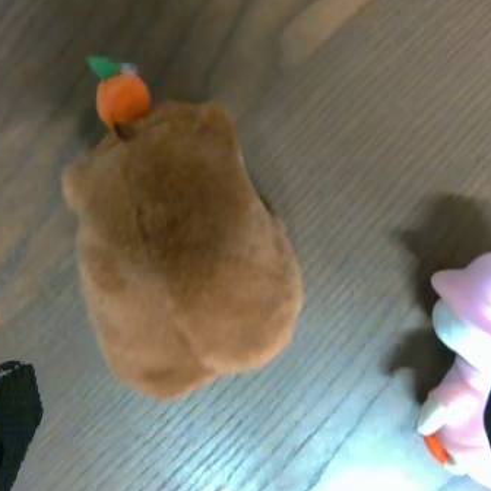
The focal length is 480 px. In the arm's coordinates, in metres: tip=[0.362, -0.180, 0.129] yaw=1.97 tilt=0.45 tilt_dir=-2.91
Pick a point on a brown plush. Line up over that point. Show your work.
Brown plush: at (190, 273)
Going straight down, the gripper lands at: (241, 340)
Error right in the picture ≈ -0.016 m
Error up in the picture ≈ 0.022 m
Picture right, in the arm's axes = (cos(yaw), sin(yaw)) = (cos(1.97), sin(1.97)) = (-0.389, 0.921)
Picture up, in the arm's axes = (-sin(yaw), cos(yaw)) = (-0.921, -0.389)
Move = error right × picture right + error up × picture up = -0.016 × (-0.389, 0.921) + 0.022 × (-0.921, -0.389) = (-0.014, -0.023) m
Goal = tip + move = (0.362, -0.180) + (-0.014, -0.023) = (0.348, -0.203) m
Distance to move = √((-0.014)² + (-0.023)²) = 0.027 m
Lined up to begin with (within 0.02 m)? 0.027 ≥ 0.02, so no
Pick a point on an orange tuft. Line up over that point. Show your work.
Orange tuft: at (122, 100)
Going straight down, the gripper lands at: (241, 340)
Error right in the picture ≈ -0.045 m
Error up in the picture ≈ 0.085 m
Picture right, in the arm's axes = (cos(yaw), sin(yaw)) = (cos(1.97), sin(1.97)) = (-0.389, 0.921)
Picture up, in the arm's axes = (-sin(yaw), cos(yaw)) = (-0.921, -0.389)
Move = error right × picture right + error up × picture up = -0.045 × (-0.389, 0.921) + 0.085 × (-0.921, -0.389) = (-0.061, -0.075) m
Goal = tip + move = (0.362, -0.180) + (-0.061, -0.075) = (0.301, -0.255) m
Distance to move = √((-0.061)² + (-0.075)²) = 0.097 m
Lined up to begin with (within 0.02 m)? 0.097 ≥ 0.02, so no
